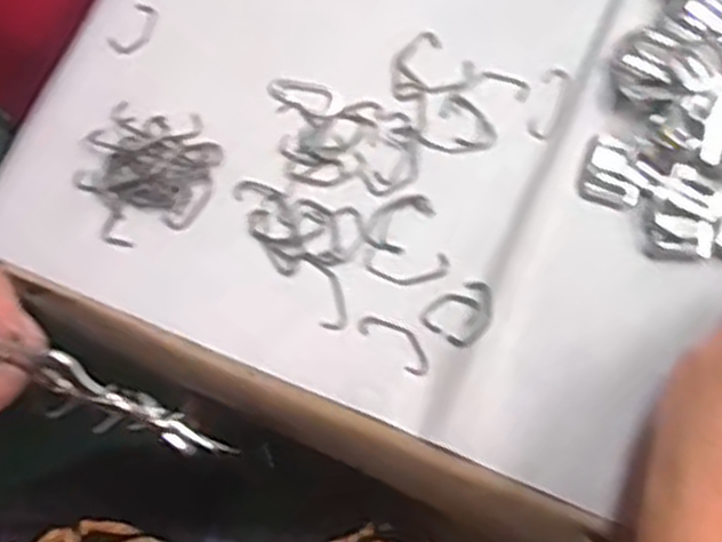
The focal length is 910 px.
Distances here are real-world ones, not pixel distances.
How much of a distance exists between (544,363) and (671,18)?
7.92 inches

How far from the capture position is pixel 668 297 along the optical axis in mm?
458

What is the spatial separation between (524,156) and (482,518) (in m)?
0.188

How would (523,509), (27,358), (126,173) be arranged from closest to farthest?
(27,358) → (523,509) → (126,173)

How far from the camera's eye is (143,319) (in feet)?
1.523

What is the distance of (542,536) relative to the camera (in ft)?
1.409

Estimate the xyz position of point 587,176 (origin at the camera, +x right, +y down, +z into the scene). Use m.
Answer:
(0.119, -0.048, 0.476)

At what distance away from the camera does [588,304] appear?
458 millimetres

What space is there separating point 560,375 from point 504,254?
0.068 meters

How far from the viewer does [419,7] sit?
0.513m

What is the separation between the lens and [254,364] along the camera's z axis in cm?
45.5

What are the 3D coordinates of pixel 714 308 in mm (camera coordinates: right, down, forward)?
(180, 19, 454)

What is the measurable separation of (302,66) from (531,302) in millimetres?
178

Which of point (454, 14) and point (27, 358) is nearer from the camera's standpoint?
point (27, 358)

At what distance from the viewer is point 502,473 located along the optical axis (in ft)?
1.422

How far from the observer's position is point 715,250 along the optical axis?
0.462 m

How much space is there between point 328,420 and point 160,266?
4.63 inches

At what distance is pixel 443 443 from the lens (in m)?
0.435

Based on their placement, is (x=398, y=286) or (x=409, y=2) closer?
(x=398, y=286)

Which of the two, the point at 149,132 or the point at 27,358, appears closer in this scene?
the point at 27,358

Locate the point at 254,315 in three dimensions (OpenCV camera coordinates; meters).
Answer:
(-0.054, 0.023, 0.462)

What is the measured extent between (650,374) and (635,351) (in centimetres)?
1.4

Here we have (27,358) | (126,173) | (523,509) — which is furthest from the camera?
(126,173)
